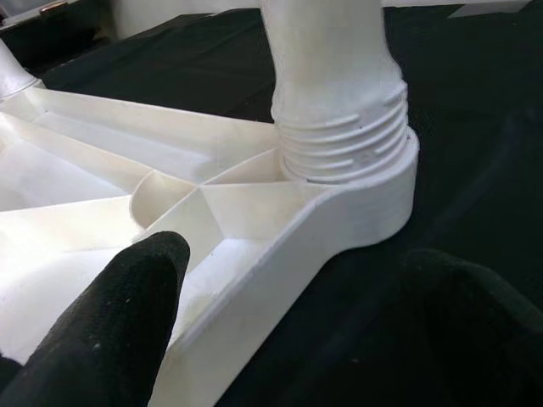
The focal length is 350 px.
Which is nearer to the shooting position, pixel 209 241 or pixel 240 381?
pixel 240 381

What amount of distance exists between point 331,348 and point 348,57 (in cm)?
10.8

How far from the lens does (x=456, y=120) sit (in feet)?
0.75

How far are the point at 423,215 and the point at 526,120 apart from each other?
0.11 metres

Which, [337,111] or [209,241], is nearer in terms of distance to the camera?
[337,111]

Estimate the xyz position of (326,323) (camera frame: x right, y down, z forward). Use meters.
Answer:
(0.022, 0.049, 0.140)

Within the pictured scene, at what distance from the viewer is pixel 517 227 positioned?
155 mm

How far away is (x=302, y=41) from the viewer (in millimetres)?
120

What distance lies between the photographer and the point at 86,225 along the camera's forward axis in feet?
0.64

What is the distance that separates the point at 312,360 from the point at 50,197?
0.24 metres

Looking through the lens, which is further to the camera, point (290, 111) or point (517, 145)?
point (517, 145)

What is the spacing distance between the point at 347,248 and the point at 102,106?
291 mm

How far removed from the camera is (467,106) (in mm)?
241

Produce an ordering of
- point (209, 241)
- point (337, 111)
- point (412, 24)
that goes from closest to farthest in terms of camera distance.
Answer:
point (337, 111) < point (209, 241) < point (412, 24)

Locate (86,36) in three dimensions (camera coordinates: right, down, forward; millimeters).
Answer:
(-472, -424, 877)

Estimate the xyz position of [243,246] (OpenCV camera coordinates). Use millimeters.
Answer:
(-16, 23, 182)

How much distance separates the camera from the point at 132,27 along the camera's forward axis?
91.4 cm

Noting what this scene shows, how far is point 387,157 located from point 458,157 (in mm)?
86

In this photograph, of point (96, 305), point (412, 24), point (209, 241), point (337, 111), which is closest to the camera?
point (96, 305)

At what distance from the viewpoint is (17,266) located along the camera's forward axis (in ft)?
0.68

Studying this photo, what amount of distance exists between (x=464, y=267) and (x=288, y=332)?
0.08 metres

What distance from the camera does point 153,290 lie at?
0.243ft

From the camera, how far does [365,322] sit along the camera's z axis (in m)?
0.14
